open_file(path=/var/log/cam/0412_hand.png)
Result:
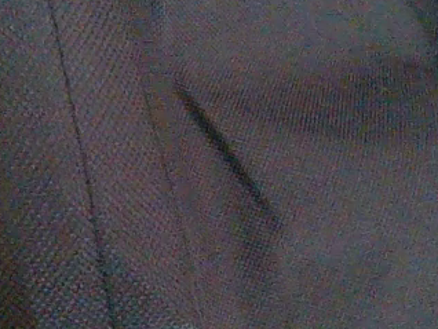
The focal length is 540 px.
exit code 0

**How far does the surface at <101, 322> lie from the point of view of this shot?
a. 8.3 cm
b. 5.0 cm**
a

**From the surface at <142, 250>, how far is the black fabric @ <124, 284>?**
0.7 cm

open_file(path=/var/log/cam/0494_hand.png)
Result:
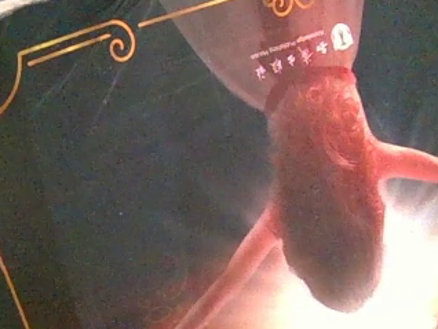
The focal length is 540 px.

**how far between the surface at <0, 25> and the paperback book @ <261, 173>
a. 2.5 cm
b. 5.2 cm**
b

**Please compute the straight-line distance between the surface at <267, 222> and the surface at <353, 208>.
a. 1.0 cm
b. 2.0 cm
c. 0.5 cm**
b

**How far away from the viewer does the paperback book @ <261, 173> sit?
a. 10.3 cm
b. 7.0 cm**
a

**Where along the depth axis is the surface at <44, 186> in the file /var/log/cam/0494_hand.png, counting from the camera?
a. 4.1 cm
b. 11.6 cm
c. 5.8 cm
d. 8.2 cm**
d

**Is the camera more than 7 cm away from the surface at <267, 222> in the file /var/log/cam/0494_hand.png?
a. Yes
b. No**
a

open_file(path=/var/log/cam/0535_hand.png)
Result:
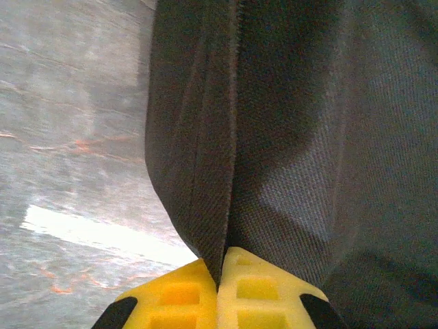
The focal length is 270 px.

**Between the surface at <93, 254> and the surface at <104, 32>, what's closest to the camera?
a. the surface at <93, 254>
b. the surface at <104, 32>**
b

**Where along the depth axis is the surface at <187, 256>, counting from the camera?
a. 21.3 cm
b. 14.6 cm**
a

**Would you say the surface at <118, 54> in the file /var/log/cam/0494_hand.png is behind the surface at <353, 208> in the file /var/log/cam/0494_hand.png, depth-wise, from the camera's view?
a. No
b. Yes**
a

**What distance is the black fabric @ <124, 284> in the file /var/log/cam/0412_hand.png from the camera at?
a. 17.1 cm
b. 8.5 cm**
b

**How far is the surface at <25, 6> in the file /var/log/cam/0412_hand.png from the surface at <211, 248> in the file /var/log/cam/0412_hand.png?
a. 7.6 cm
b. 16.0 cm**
a

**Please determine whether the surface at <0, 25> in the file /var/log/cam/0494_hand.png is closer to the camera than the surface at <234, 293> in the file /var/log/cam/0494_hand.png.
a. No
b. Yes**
b

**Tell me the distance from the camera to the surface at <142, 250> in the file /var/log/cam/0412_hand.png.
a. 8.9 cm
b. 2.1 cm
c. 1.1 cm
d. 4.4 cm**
a

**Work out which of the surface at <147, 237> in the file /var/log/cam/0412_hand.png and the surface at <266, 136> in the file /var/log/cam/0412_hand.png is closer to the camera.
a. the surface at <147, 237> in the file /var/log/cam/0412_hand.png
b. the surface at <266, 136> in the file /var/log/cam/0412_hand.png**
a

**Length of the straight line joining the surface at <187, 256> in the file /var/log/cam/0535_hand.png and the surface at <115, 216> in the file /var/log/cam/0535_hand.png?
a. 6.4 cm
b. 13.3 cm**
a

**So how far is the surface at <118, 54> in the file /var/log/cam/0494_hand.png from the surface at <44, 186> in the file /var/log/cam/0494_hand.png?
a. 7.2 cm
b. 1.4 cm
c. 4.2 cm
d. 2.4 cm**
d

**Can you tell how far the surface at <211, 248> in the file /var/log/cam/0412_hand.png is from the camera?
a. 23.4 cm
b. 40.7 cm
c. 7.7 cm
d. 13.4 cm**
d

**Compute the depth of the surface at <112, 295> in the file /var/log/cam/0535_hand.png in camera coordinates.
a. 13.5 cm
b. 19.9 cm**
b

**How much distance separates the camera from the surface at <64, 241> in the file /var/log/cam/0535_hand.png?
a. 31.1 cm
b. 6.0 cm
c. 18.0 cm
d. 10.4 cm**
c

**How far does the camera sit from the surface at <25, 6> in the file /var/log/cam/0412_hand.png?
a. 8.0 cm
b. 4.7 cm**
a

